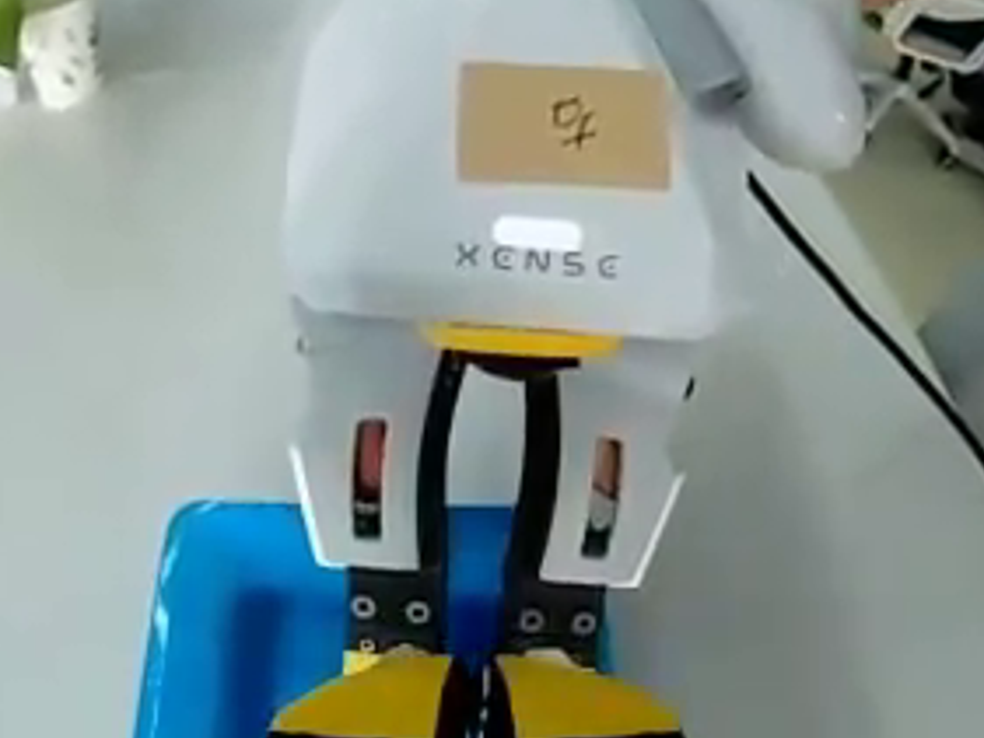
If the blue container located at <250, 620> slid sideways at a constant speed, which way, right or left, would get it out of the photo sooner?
left
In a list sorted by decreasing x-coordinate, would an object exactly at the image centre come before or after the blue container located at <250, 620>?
before
